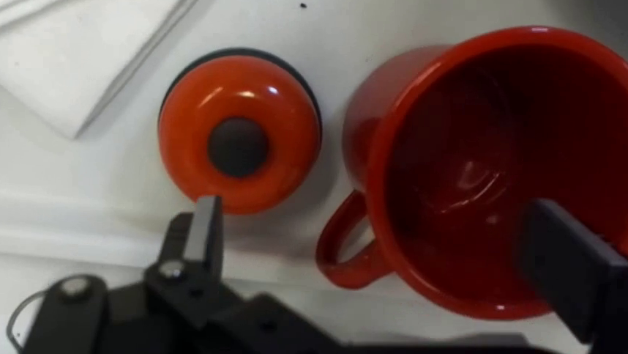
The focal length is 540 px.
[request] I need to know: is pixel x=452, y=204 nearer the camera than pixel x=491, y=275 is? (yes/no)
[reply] No
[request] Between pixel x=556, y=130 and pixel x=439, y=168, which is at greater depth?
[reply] Pixel x=439, y=168
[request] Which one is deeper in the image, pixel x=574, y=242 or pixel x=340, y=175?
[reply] Pixel x=340, y=175
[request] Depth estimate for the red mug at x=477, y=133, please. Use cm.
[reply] 24.5 cm
